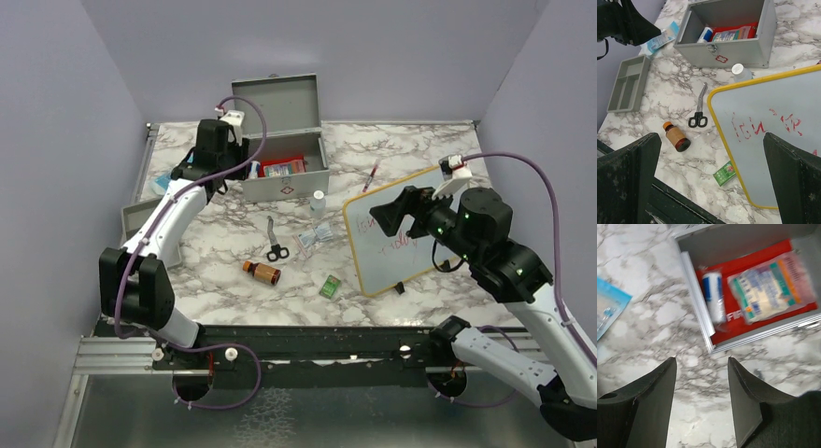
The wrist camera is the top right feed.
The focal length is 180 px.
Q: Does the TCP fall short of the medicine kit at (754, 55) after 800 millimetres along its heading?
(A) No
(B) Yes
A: (A)
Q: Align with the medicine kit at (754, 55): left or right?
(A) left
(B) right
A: (B)
